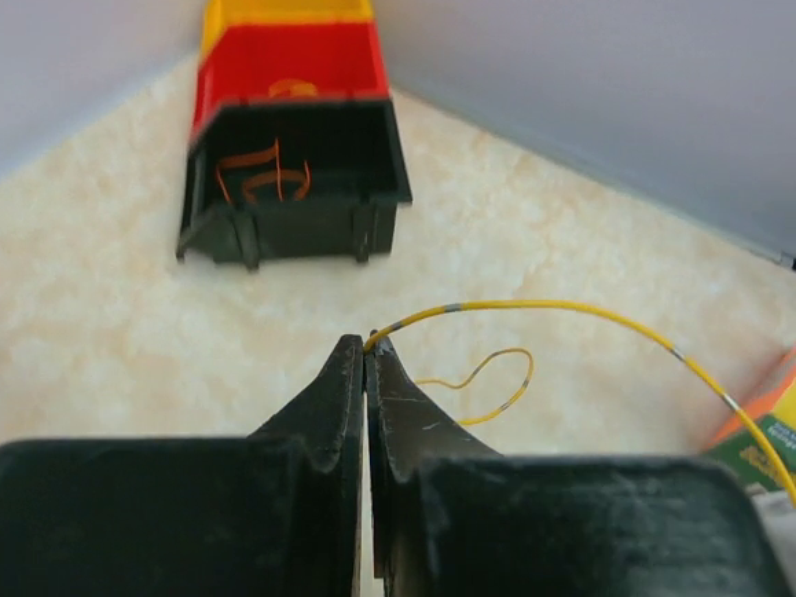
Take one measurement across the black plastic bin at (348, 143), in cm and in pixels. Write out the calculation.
Real size ≈ 12.8 cm
Edge pixels: (288, 103), (294, 257)
Size in the image = √((294 - 288)² + (257 - 103)²) = 154 px
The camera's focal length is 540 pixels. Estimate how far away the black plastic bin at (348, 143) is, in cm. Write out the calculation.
Distance = focal length · real size / size in the image = 540 · 12.8 / 154 = 44.9 cm
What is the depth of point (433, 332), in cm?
41.6
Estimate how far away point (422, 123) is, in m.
0.56
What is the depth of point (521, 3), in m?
0.51
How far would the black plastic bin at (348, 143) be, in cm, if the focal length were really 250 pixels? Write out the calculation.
Distance = focal length · real size / size in the image = 250 · 12.8 / 154 = 20.8 cm
